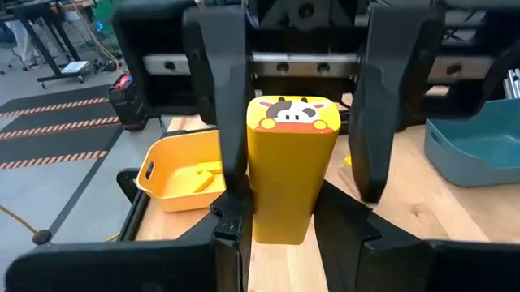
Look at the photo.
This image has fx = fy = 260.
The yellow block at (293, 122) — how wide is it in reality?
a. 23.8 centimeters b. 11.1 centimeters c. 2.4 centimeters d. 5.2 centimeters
c.
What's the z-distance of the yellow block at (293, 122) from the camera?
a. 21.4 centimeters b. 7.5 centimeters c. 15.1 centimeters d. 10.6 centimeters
b.
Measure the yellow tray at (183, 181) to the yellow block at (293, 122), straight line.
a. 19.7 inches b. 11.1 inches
a.
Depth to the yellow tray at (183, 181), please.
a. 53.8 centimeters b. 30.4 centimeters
a.
